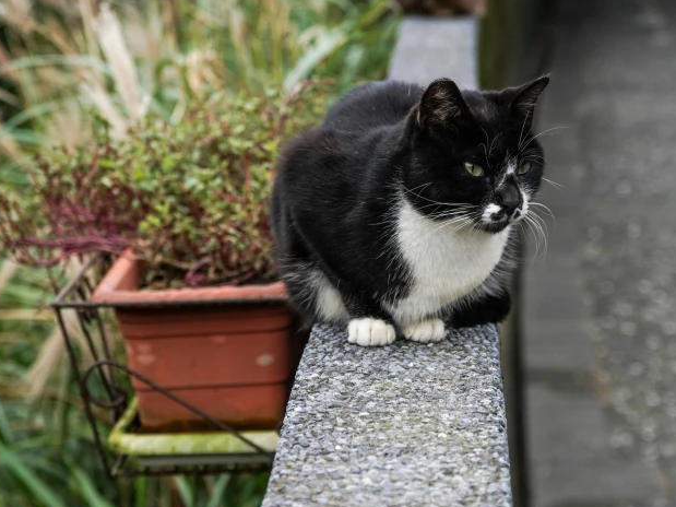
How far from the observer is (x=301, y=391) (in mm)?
1642

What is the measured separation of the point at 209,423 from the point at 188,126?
0.78m

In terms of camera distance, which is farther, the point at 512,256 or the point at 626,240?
the point at 626,240

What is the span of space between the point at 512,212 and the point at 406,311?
0.89 ft

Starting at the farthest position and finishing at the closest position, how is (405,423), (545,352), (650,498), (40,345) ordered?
1. (545,352)
2. (650,498)
3. (40,345)
4. (405,423)

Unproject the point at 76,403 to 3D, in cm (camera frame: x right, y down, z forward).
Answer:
(-73, 42, 294)

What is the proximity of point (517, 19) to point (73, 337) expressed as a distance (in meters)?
3.71

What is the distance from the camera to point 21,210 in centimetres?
256

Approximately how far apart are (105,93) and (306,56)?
2.63 ft

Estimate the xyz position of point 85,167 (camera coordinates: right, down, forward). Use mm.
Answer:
(-599, -203, 2497)

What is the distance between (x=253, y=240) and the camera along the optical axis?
2.31 metres

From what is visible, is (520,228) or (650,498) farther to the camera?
(650,498)

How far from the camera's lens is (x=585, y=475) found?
3.97 metres

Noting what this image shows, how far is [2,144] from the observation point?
3167 mm

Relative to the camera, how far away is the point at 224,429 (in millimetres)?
2178

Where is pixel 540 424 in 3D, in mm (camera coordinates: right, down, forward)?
(824, 697, 4271)

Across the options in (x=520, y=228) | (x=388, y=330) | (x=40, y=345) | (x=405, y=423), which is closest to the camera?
(x=405, y=423)

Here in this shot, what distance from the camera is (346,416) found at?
1.54 metres

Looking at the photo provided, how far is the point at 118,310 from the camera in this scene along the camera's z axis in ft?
7.09

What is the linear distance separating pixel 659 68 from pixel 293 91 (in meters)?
5.76

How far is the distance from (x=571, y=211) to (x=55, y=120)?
11.0 feet

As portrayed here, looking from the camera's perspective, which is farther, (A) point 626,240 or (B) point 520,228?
(A) point 626,240

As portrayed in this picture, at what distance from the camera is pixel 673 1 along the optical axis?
9470mm
